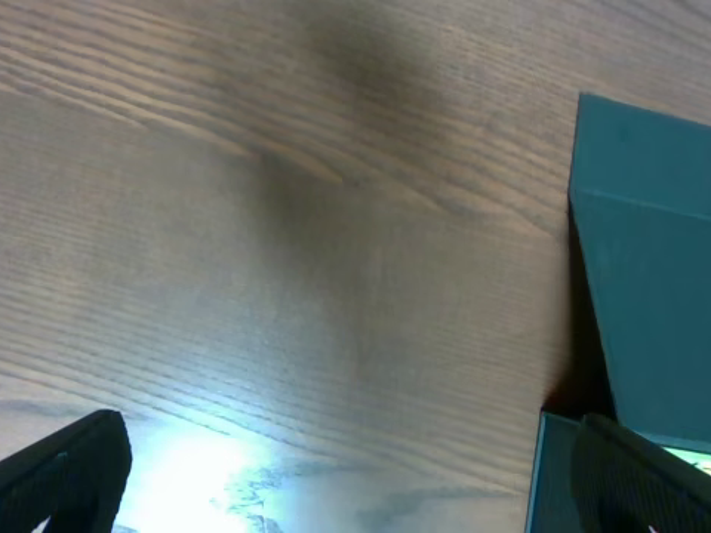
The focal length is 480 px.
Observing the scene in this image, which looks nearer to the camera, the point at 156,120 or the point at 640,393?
the point at 640,393

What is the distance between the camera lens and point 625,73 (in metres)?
0.385

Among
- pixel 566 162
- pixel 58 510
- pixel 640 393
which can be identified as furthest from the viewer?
pixel 566 162

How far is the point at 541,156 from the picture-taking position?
1.198ft

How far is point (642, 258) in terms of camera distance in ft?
1.153

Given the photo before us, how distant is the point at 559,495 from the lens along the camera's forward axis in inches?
13.00

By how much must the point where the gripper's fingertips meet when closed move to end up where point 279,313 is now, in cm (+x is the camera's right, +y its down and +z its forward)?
(-4.8, -0.3, 22.6)

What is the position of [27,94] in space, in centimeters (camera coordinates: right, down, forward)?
(-21.6, -11.4, 30.9)

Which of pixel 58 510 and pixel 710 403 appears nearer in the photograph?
pixel 58 510

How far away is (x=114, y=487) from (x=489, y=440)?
11.50 inches

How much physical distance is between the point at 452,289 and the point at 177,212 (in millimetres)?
196

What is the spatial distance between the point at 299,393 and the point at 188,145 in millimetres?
182

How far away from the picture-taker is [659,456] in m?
0.074

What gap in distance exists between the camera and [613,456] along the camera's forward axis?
0.266ft

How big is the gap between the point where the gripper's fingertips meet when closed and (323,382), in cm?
23.1

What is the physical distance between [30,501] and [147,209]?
0.273 meters

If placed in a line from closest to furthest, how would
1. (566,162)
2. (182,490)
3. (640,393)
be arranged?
(640,393), (182,490), (566,162)

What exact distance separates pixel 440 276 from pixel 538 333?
84mm

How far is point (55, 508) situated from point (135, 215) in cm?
26.8

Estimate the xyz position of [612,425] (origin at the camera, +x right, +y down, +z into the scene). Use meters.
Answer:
(0.046, 0.028, 0.086)

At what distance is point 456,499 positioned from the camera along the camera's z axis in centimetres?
32.7

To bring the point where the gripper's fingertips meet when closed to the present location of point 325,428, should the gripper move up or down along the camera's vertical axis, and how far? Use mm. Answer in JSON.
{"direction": "down", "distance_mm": 73}

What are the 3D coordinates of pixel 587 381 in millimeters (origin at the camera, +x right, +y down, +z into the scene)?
(169, 84, 352)

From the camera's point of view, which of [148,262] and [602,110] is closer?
[148,262]

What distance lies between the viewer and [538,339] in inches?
13.74

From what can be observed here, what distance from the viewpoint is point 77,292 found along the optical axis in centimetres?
30.1

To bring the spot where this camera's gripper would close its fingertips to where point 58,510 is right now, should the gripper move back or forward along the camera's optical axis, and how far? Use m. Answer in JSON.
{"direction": "back", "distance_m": 0.021}
